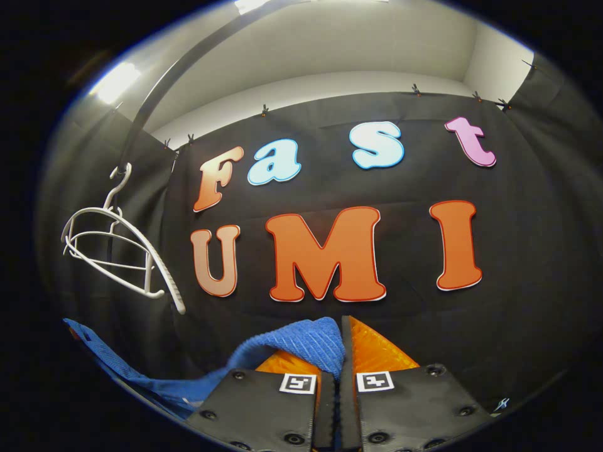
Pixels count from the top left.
The depth of the point at (278, 103) is 44.5 in.
Taking depth into account, the point at (389, 175) and the point at (483, 154) are 17.0 in apart.
The estimated depth of the point at (333, 302) from the camera is 22.8 in.
